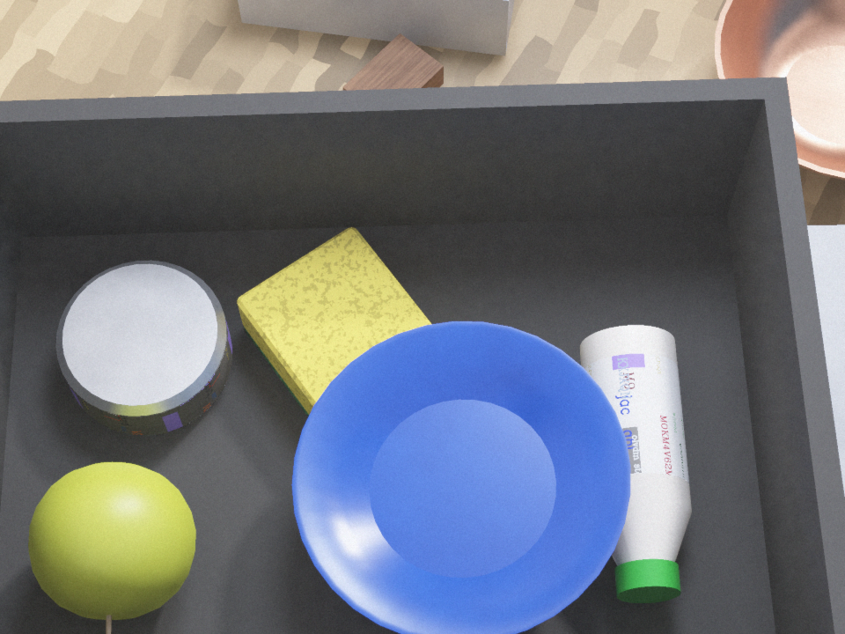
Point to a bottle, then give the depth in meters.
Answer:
(653, 454), 0.804 meters

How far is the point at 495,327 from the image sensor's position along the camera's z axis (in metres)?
0.82

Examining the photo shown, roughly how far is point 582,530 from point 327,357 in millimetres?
154

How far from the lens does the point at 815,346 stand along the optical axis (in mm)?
750

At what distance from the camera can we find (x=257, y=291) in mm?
855

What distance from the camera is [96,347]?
0.84m

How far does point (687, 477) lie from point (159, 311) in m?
0.27

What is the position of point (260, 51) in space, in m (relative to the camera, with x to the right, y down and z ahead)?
(-0.091, -0.149, 0.959)

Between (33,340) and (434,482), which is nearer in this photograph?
(434,482)

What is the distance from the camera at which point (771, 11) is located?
0.94 m

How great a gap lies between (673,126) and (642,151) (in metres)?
0.03

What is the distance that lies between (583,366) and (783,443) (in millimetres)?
110

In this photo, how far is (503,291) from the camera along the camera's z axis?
892 mm

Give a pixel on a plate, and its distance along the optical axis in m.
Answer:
(461, 481), 0.804 m

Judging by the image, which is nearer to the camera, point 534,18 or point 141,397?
point 141,397

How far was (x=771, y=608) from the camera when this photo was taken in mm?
820

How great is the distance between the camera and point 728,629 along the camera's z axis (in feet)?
2.68

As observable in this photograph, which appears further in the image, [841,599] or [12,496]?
[12,496]

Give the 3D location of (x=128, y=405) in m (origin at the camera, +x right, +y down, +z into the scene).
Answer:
(-0.143, 0.043, 0.830)
